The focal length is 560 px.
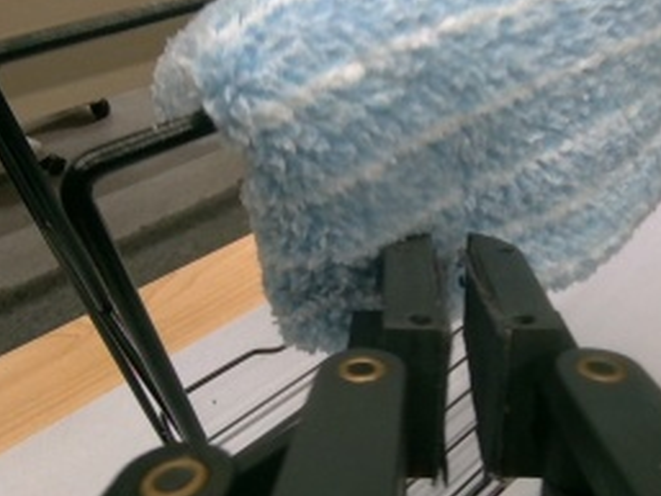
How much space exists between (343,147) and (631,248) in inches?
17.00

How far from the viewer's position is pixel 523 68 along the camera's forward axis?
9.7 centimetres

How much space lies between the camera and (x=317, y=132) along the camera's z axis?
3.42 inches

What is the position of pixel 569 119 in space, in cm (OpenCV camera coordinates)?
(4.9, -2.7, 11.0)

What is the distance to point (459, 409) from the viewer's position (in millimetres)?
342

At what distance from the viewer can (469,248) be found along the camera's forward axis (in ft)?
0.33

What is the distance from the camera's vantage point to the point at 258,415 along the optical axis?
0.35 metres

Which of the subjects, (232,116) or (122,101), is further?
(122,101)

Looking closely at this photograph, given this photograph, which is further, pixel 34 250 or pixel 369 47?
pixel 34 250

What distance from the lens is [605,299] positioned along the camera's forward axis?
401 millimetres

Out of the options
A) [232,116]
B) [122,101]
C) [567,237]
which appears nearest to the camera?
[232,116]

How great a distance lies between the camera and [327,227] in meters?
0.10

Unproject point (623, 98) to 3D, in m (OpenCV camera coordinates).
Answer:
(0.066, -0.034, 0.120)

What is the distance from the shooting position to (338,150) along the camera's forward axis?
3.52 inches

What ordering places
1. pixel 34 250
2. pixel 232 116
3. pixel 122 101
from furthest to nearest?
1. pixel 122 101
2. pixel 34 250
3. pixel 232 116

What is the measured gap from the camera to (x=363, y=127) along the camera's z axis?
8.9cm

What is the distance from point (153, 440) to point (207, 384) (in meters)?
0.05

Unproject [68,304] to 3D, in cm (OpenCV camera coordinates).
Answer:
(-57.8, 12.6, 130.7)

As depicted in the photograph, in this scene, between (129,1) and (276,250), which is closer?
(276,250)

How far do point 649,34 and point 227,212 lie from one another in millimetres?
1454

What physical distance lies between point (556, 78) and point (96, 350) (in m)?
0.40

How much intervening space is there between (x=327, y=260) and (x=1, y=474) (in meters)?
0.33

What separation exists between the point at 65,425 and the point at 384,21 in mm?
345
